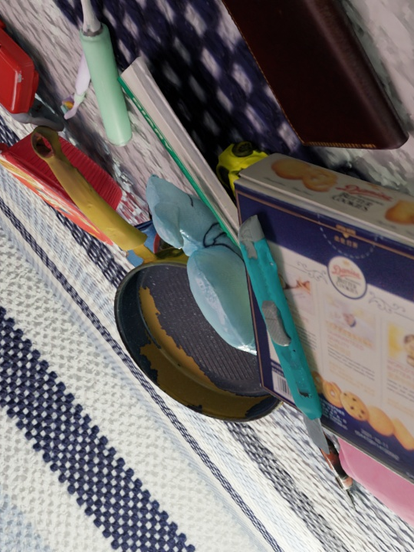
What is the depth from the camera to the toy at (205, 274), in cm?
55.7
